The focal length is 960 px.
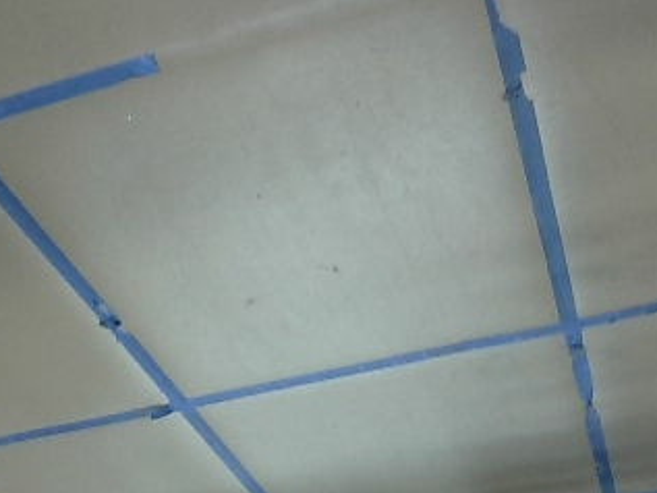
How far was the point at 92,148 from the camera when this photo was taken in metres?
0.429

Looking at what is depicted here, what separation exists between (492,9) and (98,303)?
26.0 centimetres

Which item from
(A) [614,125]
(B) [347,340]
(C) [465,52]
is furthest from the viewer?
(B) [347,340]

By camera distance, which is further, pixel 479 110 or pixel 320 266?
pixel 320 266

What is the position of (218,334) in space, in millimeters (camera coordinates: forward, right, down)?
(538, -62, 50)

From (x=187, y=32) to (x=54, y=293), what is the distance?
18.5 cm

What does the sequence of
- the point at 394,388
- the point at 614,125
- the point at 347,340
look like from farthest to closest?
the point at 394,388 > the point at 347,340 > the point at 614,125

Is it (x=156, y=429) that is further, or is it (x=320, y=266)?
(x=156, y=429)

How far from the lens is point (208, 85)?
1.328 ft

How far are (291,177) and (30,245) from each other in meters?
0.138

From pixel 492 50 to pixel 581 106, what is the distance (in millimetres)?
53

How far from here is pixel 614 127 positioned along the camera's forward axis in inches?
16.98

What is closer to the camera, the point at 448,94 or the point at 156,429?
the point at 448,94

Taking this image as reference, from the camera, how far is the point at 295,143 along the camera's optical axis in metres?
0.431

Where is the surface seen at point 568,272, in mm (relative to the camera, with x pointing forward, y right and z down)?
(508, 126, 14)

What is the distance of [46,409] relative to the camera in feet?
1.935

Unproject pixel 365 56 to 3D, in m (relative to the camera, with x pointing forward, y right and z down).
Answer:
(0.397, 0.015, -0.078)

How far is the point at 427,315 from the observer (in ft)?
1.746

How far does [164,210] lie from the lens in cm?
46.1

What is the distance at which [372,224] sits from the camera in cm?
47.4

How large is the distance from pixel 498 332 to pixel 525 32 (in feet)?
0.679

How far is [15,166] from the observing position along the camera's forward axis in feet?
1.429

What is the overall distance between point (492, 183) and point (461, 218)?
26mm
